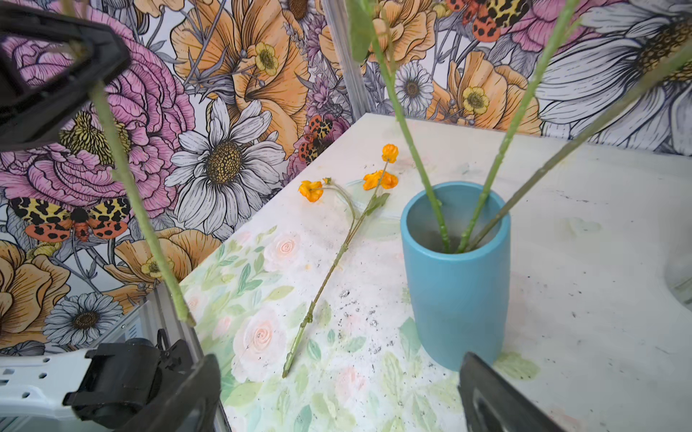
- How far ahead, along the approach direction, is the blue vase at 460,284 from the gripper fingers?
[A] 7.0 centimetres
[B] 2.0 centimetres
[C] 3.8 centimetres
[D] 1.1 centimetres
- [A] 7.0 centimetres
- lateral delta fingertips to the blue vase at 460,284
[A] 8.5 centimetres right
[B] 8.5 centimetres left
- [A] 8.5 centimetres right
